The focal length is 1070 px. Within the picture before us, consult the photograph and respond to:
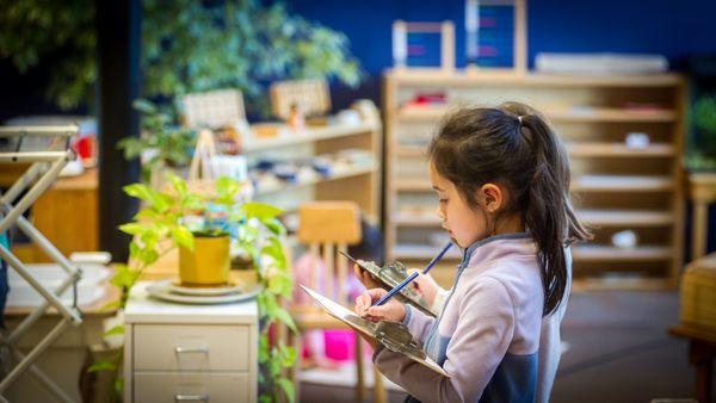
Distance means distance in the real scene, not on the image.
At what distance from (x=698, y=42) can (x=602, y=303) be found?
2.37 metres

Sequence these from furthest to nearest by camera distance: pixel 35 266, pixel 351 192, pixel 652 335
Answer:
pixel 351 192, pixel 652 335, pixel 35 266

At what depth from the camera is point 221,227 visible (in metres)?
3.08

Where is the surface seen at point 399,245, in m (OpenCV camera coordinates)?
(0.32, 0.34, 8.30)

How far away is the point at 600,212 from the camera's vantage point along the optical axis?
26.8ft

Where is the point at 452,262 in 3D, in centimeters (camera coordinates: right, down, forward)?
(73, 47, 820)

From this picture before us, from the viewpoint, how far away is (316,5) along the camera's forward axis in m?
8.10

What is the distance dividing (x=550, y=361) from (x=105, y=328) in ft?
6.13

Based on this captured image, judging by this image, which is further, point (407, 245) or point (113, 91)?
point (407, 245)

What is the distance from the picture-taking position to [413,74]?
7.82m

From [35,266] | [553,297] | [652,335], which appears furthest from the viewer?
[652,335]

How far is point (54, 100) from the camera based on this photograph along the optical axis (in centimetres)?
770

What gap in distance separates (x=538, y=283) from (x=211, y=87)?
509cm

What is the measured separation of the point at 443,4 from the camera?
823cm

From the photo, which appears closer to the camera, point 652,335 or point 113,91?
point 113,91

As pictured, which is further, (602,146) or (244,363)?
(602,146)

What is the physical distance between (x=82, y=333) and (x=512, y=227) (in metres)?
1.92

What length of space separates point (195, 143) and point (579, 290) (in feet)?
13.8

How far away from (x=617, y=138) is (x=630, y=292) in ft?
4.21

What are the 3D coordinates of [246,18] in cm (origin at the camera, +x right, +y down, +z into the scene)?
(-74, -122, 709)

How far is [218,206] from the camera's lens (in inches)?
122

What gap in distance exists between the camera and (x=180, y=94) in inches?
253

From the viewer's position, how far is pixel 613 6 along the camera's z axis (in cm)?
834
